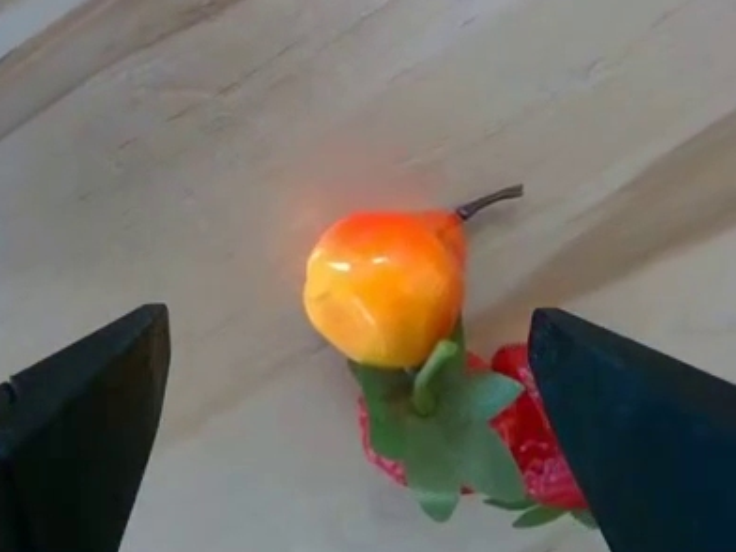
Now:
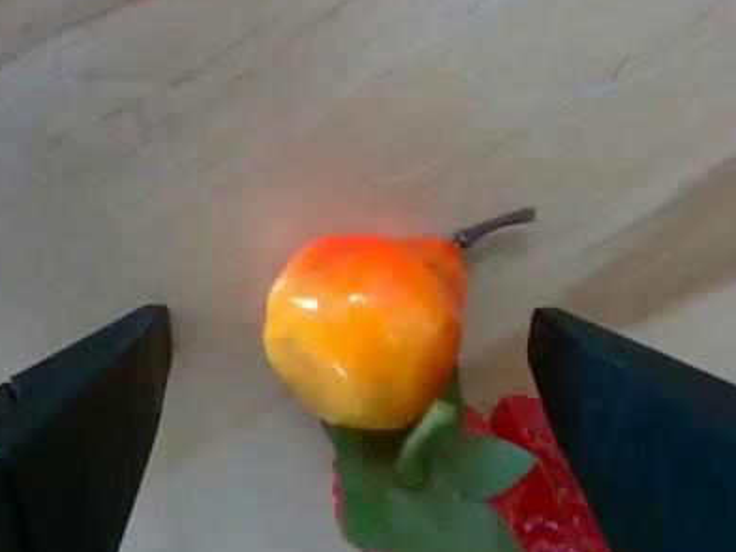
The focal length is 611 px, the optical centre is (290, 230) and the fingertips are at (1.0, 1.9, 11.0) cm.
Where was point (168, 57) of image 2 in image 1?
[218, 69]
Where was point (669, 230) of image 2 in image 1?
[639, 200]
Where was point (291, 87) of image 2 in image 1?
[320, 91]
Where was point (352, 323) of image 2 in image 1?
[376, 282]
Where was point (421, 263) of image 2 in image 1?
[431, 233]
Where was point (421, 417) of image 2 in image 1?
[430, 354]
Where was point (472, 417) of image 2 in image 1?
[473, 360]
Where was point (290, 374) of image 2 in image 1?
[324, 325]
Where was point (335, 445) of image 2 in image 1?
[360, 381]
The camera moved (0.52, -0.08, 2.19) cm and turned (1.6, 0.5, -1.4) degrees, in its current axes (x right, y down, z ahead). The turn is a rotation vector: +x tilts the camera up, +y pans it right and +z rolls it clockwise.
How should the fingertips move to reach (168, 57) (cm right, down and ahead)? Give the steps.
Match in image 1: (218, 69)
Lens distortion: small
Without the rotation = (218, 69) rotated by (-1.6, -0.5, 1.4) degrees = (217, 85)
Shift in x = 217 − 168 = 49 px
Pixels from centre = 217 − 290 = -73 px
Depth = (focal length × move right − pixels from centre × move ahead) / shift = (611 × 0.52 − (-73) × 2.19) / 49 = (317.72 − (-159.87)) / 49 = 477.59 / 49 = 9.7 cm
Right of the camera = (x − centre x) × depth / focal length = (168 − 290) × 9.7 / 611 = -1.9 cm
Down from the camera = (y − centre y) × depth / focal length = (57 − 230) × 9.7 / 611 = -2.7 cm
From the fingertips = (right, down, depth) − fingertips = (-1.9, -2.7, 9.7) − (1.0, 1.9, 11.0) = (-2.9, -4.6, -1.3) cm
Between the fingers? no
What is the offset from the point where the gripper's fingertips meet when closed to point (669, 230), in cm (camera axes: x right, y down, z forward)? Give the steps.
Match in image 1: (639, 200)
Lens distortion: small
Without the rotation = (639, 200) rotated by (-1.6, -0.5, 1.4) degrees = (632, 226)
Shift in x = 632 − 669 = -37 px
Pixels from centre = 632 − 290 = 342 px
Depth = (focal length × move right − pixels from centre × move ahead) / shift = (611 × 0.52 − 342 × 2.19) / (-37) = (317.72 − 748.98) / (-37) = -431.26 / (-37) = 11.7 cm
Right of the camera = (x − centre x) × depth / focal length = (669 − 290) × 11.7 / 611 = 7.3 cm
Down from the camera = (y − centre y) × depth / focal length = (230 − 230) × 11.7 / 611 = 0.0 cm
From the fingertips = (right, down, depth) − fingertips = (7.3, 0.0, 11.7) − (1.0, 1.9, 11.0) = (6.3, -1.9, 0.7) cm
Between the fingers? no
